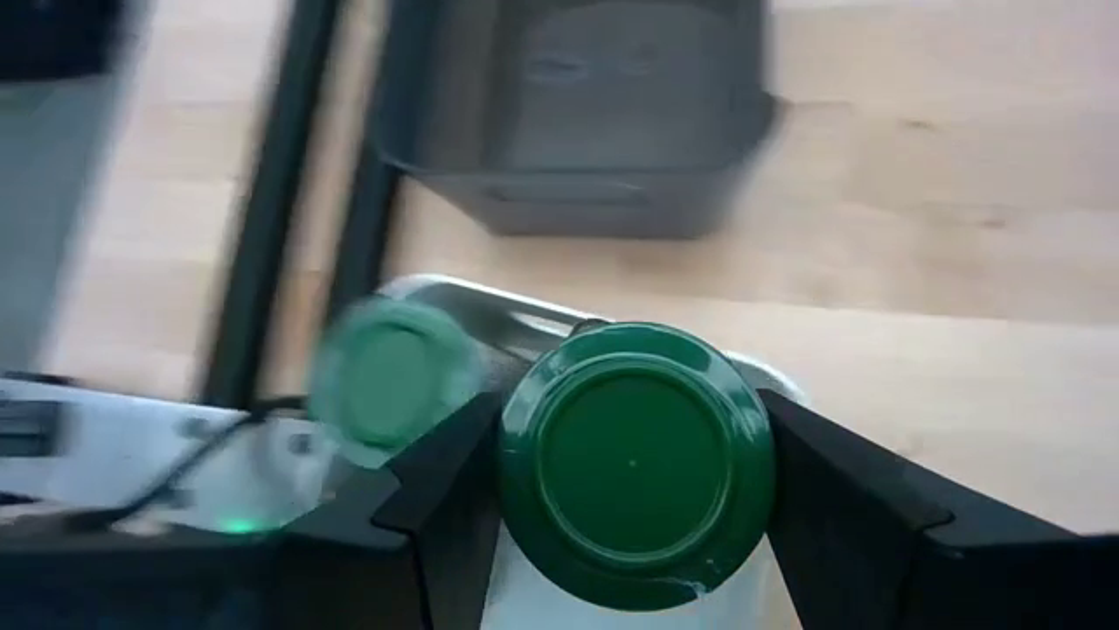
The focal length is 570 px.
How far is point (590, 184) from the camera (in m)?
0.191
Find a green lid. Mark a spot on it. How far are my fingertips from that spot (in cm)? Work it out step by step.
Where the fingertips would meet: at (616, 419), depth ≈ 11.0 cm
Green lid: at (635, 426), depth ≈ 8.6 cm
Forward = object depth − fingertip depth = 8.6 − 11.0 = -2.4 cm
Right of the fingertips ≈ 0.1 cm
Down from the fingertips ≈ -0.3 cm
Straight-line distance = √(forward² + right² + down²) = √((-2.4)² + 0.1² + (-0.3)²) = 2.4 cm
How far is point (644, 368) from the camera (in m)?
0.086
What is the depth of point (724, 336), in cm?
23.8
